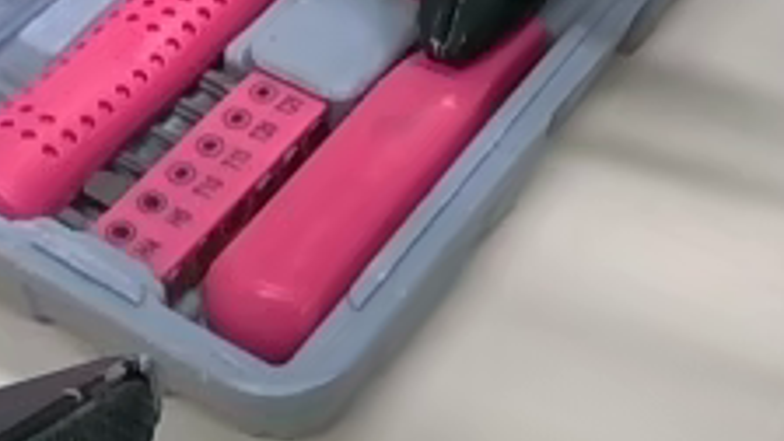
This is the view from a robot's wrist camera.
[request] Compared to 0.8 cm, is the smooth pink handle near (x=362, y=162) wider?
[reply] yes
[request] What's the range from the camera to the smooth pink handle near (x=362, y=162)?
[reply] I'd say 0.232 m.
